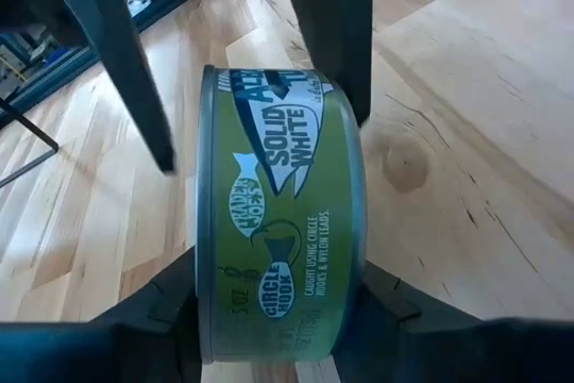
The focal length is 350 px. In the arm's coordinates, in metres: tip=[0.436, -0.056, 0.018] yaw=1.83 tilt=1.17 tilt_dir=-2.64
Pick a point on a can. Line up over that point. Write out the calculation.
Can: at (282, 184)
Going straight down, the gripper lands at: (305, 296)
Error right in the image ≈ 0.022 m (measured in the arm's xy plane; from this camera angle, the point appears left of the landing spot)
Error up in the image ≈ -0.012 m (measured in the arm's xy plane; from this camera angle, the point appears above the landing spot)
Image right, in the arm's axes = (cos(yaw), sin(yaw)) = (cos(1.83), sin(1.83)) = (-0.256, 0.967)
Image up, in the arm's axes = (-sin(yaw), cos(yaw)) = (-0.967, -0.256)
Move = error right × image right + error up × image up = 0.022 × (-0.256, 0.967) + (-0.012) × (-0.967, -0.256) = (0.006, 0.024) m
Goal = tip + move = (0.436, -0.056) + (0.006, 0.024) = (0.442, -0.032) m
Distance to move = √(0.006² + 0.024²) = 0.025 m
Lined up to begin with (within 0.02 m)? 0.025 ≥ 0.02, so no
